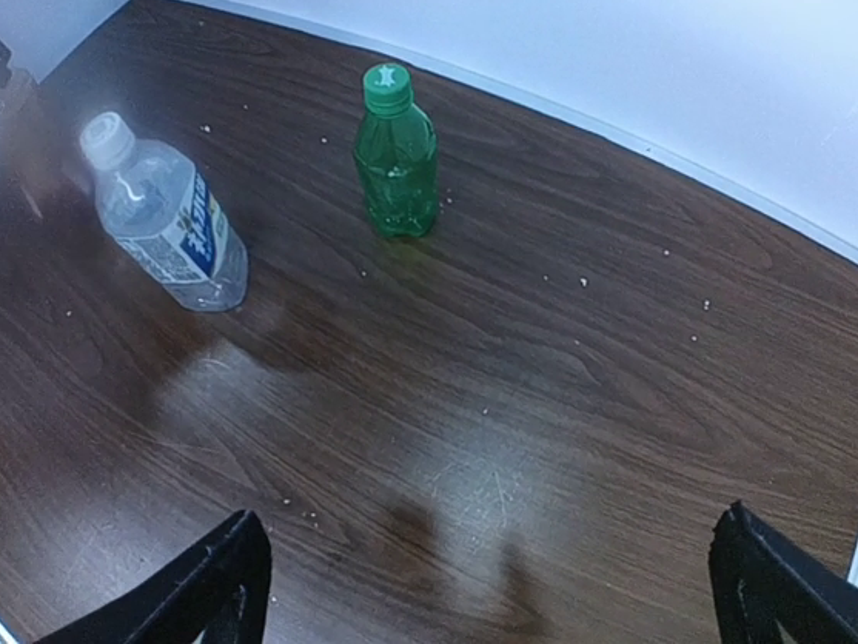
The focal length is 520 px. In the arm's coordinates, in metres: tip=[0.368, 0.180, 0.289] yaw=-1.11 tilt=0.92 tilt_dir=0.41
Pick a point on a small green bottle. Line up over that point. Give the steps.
Small green bottle: pixel (395, 151)
Spot straight below the gripper: (469, 541)
Error right in the picture: about -0.052 m
Error up in the picture: about 0.240 m
Picture right, in the arm's axes = (cos(yaw), sin(yaw)) = (cos(-1.11), sin(-1.11)) = (0.445, -0.896)
Picture up, in the arm's axes = (-sin(yaw), cos(yaw)) = (0.896, 0.445)
Move = error right * picture right + error up * picture up = -0.052 * (0.445, -0.896) + 0.240 * (0.896, 0.445) = (0.192, 0.153) m
Goal = tip + move = (0.368, 0.180) + (0.192, 0.153) = (0.560, 0.333) m
Distance to move = sqrt(0.192^2 + 0.153^2) = 0.246 m
Lined up already (within 0.02 m)? 0.246 >= 0.02, so no
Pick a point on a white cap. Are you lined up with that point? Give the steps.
White cap: pixel (108, 139)
Spot straight below the gripper: (469, 541)
Error right in the picture: about -0.204 m
Error up in the picture: about 0.182 m
Picture right, in the arm's axes = (cos(yaw), sin(yaw)) = (cos(-1.11), sin(-1.11)) = (0.445, -0.896)
Picture up, in the arm's axes = (-sin(yaw), cos(yaw)) = (0.896, 0.445)
Move = error right * picture right + error up * picture up = -0.204 * (0.445, -0.896) + 0.182 * (0.896, 0.445) = (0.072, 0.264) m
Goal = tip + move = (0.368, 0.180) + (0.072, 0.264) = (0.440, 0.444) m
Distance to move = sqrt(0.072^2 + 0.264^2) = 0.274 m
Lined up (within 0.02 m)? 0.274 >= 0.02, so no
